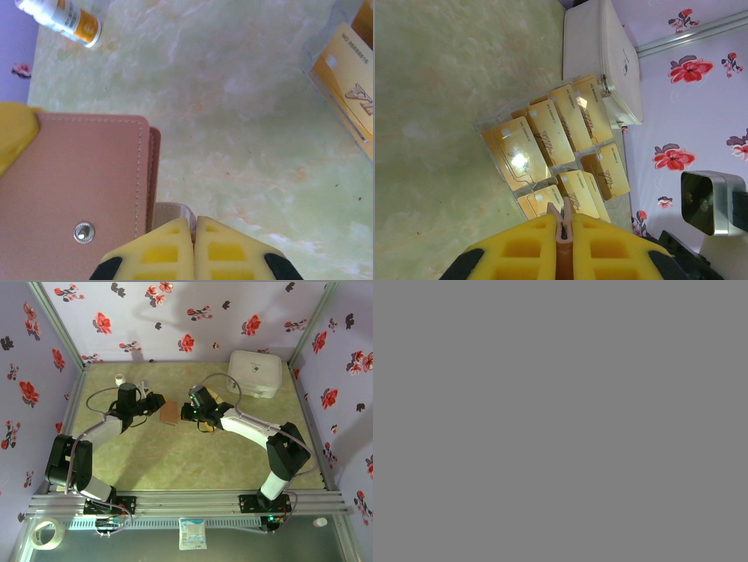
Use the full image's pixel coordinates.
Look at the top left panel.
Judging by eye, the card holder at (x=81, y=175) is 0.099 m from the camera.
Looking at the surface at (x=18, y=22) and the surface at (x=297, y=118), the one further back is the surface at (x=18, y=22).
The table at (x=250, y=151) appears at a camera distance of 0.216 m.
The 3D distance between the card holder at (x=81, y=175) and the table at (x=250, y=151) comes to 0.159 m.
Of the surface at (x=293, y=109) and the surface at (x=62, y=110), the one with the larger depth is the surface at (x=62, y=110).
The surface at (x=102, y=196) appears at a camera distance of 0.099 m.
The photo places the surface at (x=99, y=238) at a depth of 0.099 m.
